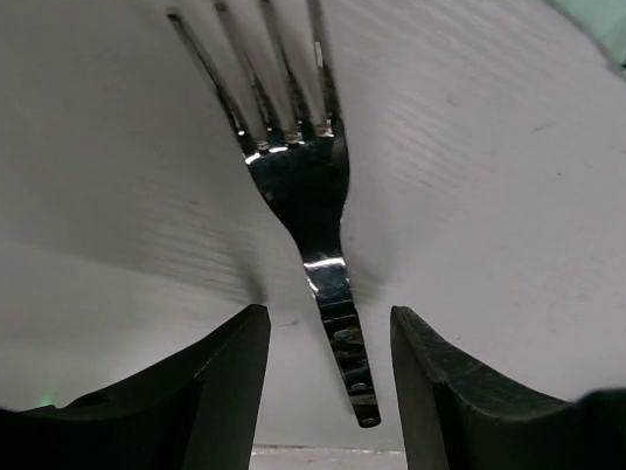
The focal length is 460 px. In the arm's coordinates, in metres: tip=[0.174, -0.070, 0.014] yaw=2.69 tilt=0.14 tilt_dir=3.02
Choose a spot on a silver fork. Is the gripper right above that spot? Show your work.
Silver fork: at (300, 175)
Going straight down, the gripper lands at: (326, 311)
Error right in the image ~ -0.003 m
Error up in the image ~ 0.054 m
Image right, in the arm's axes = (cos(yaw), sin(yaw)) = (cos(2.69), sin(2.69)) = (-0.900, 0.436)
Image up, in the arm's axes = (-sin(yaw), cos(yaw)) = (-0.436, -0.900)
Move = error right * image right + error up * image up = -0.003 * (-0.900, 0.436) + 0.054 * (-0.436, -0.900) = (-0.021, -0.050) m
Target = tip + move = (0.174, -0.070) + (-0.021, -0.050) = (0.153, -0.120) m
Distance to move = sqrt((-0.021)**2 + (-0.050)**2) = 0.054 m
Lined up (within 0.02 m)? 0.054 >= 0.02, so no
